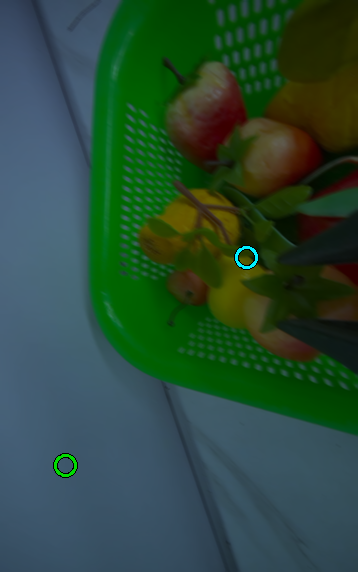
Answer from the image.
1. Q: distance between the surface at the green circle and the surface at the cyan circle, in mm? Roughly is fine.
Approx. 194 mm.
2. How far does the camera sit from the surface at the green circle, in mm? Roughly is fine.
Approx. 144 mm.
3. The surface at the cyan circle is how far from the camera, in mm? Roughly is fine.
Approx. 151 mm.
